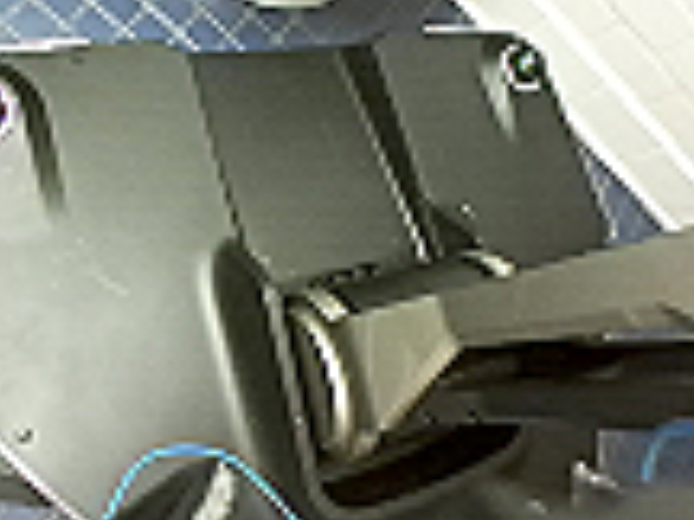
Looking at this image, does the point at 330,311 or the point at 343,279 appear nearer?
the point at 330,311

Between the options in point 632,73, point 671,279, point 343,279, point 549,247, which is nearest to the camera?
point 671,279

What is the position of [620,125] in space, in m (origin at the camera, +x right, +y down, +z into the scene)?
(0.448, -0.223, 1.004)

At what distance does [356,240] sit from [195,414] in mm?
217

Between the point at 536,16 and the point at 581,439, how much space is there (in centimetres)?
72.1

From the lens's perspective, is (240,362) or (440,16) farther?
(440,16)

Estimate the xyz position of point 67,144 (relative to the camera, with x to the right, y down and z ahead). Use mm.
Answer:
(-209, -87, 413)

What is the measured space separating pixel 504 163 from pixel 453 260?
0.599 ft

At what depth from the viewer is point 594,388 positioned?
25.5 cm

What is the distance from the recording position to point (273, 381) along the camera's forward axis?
0.403 meters

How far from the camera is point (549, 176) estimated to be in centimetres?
62.0

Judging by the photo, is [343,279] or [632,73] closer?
[343,279]

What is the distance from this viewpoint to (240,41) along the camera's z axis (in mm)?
812

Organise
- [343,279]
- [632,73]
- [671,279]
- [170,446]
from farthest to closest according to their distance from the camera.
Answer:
1. [632,73]
2. [343,279]
3. [170,446]
4. [671,279]

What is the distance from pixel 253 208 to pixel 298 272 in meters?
0.069

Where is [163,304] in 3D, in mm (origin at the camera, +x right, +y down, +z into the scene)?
(-134, 33, 410)

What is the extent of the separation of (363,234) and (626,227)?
706 millimetres

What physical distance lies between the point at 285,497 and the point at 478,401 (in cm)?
17.8

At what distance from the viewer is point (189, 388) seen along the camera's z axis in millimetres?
402

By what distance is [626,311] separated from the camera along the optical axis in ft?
0.738

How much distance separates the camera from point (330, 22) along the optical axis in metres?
0.892

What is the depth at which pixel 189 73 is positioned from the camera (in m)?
0.477

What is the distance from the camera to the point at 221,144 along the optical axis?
1.683 ft
